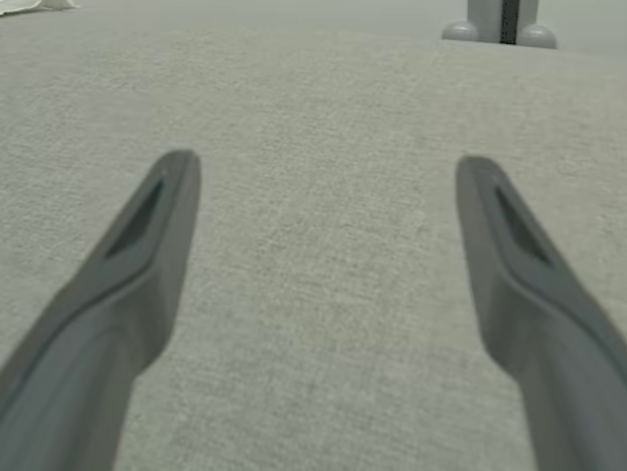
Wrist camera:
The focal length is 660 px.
Which is further into the scene, the surface at (352,143) or the surface at (155,335)?
A. the surface at (352,143)
B. the surface at (155,335)
Answer: A
Which is further into the scene, the surface at (23,95) or the surface at (88,394)?
A. the surface at (88,394)
B. the surface at (23,95)
Answer: B
Which is further into the scene, the surface at (507,313) or the surface at (162,402)?
A. the surface at (507,313)
B. the surface at (162,402)
Answer: B
Is the surface at (276,86) less than 600 mm from the camera?
A. No
B. Yes
Answer: B
Please estimate how far the surface at (23,95) lies from the surface at (162,402).
A. 422 mm
B. 764 mm
C. 233 mm
D. 1384 mm
Answer: C
